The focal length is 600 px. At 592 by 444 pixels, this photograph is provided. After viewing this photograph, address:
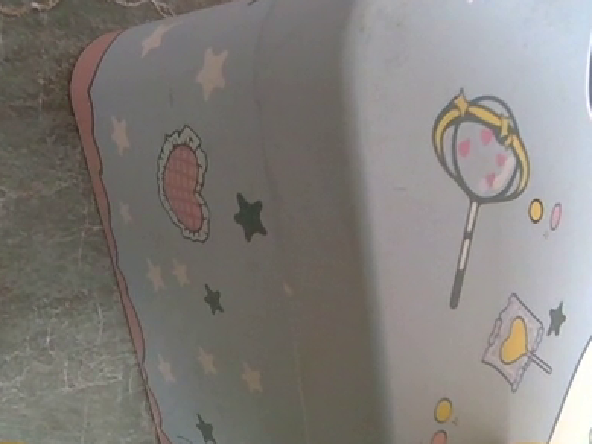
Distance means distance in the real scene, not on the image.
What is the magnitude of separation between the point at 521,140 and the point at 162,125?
0.164 feet

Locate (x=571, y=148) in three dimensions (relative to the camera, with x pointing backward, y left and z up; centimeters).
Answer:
(-8.9, -3.9, 1.0)

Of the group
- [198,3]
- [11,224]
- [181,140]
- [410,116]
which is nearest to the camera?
[410,116]

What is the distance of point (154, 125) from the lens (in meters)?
0.091

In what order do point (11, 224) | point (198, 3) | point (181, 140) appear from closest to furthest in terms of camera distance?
point (181, 140) → point (11, 224) → point (198, 3)

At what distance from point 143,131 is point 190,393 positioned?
0.051 metres

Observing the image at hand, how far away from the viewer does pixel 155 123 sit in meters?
0.091

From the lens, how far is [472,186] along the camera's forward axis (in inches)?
2.88

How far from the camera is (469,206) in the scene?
7.4 cm

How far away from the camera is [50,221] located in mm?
113

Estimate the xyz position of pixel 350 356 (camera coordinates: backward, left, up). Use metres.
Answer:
(-0.070, -0.006, -0.016)

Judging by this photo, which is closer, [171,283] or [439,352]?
[439,352]

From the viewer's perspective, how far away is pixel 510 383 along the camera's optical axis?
8.8 cm

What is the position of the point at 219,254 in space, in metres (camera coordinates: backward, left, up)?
(-0.087, 0.011, -0.005)

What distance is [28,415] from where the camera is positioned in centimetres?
11.5

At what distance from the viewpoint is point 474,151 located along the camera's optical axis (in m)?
0.072

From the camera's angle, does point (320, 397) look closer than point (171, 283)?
Yes

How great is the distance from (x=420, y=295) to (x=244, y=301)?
0.088 feet

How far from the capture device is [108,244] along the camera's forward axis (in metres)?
0.121

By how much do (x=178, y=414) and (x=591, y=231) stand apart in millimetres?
84

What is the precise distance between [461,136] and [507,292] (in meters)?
0.025

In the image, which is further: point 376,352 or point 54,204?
point 54,204
